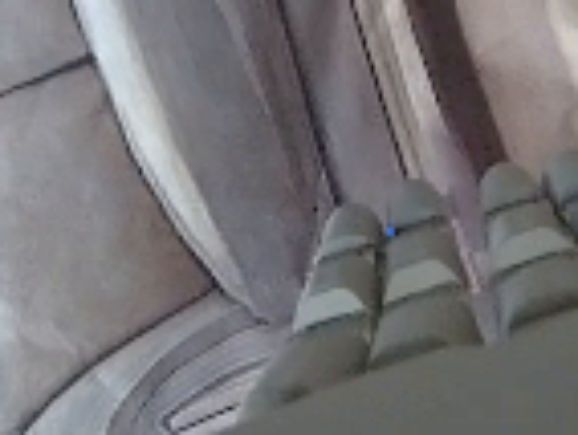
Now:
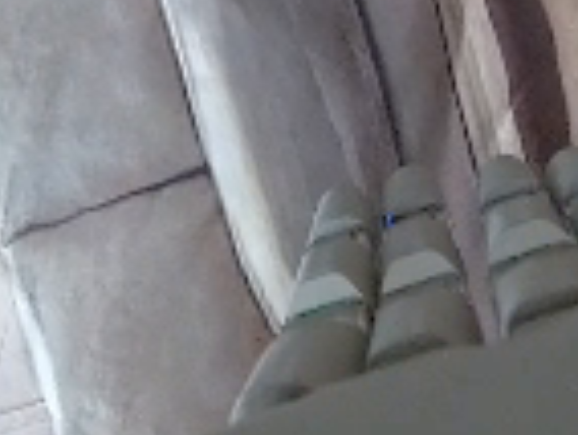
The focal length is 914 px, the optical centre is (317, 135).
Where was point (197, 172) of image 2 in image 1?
[81, 63]
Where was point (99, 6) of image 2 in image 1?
out of view
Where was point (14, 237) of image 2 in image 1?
out of view
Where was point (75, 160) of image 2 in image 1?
out of view
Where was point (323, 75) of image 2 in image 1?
out of view
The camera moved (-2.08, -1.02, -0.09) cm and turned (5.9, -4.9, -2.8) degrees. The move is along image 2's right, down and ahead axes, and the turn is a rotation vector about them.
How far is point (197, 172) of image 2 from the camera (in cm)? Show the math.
In image 1: (81, 63)
Lens distortion: small, but non-square pixels can throw off triangulation
Estimated depth: about 57.7 cm
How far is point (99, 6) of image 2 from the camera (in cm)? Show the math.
In image 1: out of view, so can't triangulate
Estimated depth: about 59.1 cm
